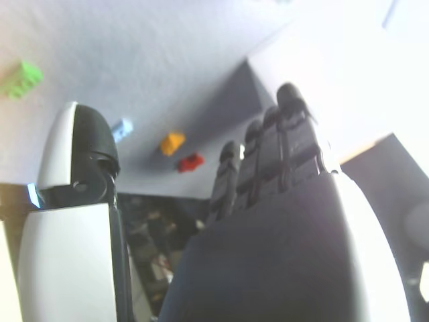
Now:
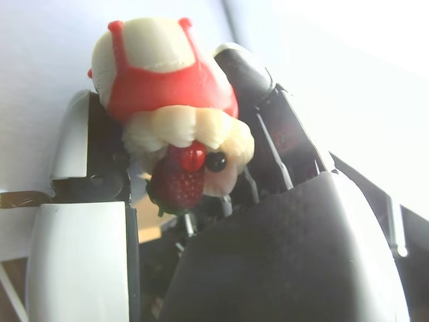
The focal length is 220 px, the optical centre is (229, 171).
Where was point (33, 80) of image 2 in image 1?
[221, 13]
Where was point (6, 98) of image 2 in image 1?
[189, 26]
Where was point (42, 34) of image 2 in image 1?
out of view
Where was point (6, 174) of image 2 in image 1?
[140, 108]
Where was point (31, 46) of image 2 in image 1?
out of view
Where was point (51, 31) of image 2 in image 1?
out of view
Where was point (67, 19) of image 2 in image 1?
out of view
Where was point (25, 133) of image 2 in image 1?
[179, 70]
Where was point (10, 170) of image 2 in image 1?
[145, 105]
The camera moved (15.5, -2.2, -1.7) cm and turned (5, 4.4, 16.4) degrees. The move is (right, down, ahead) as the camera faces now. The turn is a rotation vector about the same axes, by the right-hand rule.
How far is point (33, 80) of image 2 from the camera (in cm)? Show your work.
Match in image 1: (221, 13)
Lens distortion: small
With the camera's turn undone = (221, 13) rotated by (-5, -4.4, -16.4) degrees = (165, 49)
Disparity in x = 165 - 33 = 132 px
Pixels from centre = 165 - 229 = -64 px
Depth = (focal length * move right - pixels from centre * move ahead) / disparity = (220 * 15.5 - (-64) * (-1.7)) / 132 = (3410 - 108.8) / 132 = 3301.2 / 132 = 25.0 cm
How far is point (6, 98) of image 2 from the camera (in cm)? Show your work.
Match in image 1: (189, 26)
Lens distortion: too large to triangulate
Depth: about 23.5 cm
